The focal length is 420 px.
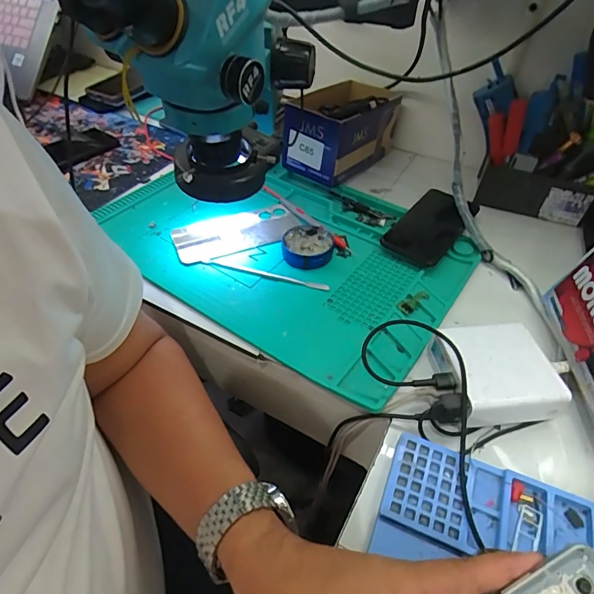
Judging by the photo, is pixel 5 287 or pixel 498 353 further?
pixel 498 353

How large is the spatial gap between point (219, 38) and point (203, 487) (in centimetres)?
32.1

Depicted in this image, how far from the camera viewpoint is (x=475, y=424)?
1.181 ft

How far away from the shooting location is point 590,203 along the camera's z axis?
0.553 metres

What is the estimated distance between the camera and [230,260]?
1.654ft

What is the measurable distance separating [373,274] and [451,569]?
318 mm

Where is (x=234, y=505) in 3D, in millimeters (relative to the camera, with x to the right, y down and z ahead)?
(-41, 136, 276)

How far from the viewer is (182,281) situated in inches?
18.92

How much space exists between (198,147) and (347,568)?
38.3 cm

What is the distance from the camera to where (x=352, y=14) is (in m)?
0.447

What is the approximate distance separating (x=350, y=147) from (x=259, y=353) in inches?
13.46

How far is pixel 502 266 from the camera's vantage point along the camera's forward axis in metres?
0.503

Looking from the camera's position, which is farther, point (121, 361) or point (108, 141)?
point (108, 141)

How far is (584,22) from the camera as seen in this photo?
45.5 centimetres

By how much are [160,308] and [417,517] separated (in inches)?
12.51

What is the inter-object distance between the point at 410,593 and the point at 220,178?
14.70 inches

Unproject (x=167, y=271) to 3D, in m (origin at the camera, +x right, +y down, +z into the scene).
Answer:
(-0.150, -0.030, 0.491)

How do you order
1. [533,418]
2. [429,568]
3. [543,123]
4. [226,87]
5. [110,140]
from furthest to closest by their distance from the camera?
[110,140], [543,123], [533,418], [226,87], [429,568]

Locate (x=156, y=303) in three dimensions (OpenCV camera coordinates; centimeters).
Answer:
(-15.3, 0.7, 45.8)

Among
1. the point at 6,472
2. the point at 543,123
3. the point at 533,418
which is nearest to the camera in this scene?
the point at 6,472

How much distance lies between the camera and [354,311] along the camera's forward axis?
453 mm

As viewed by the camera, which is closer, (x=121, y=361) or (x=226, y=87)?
(x=226, y=87)

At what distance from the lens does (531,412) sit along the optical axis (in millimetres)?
354
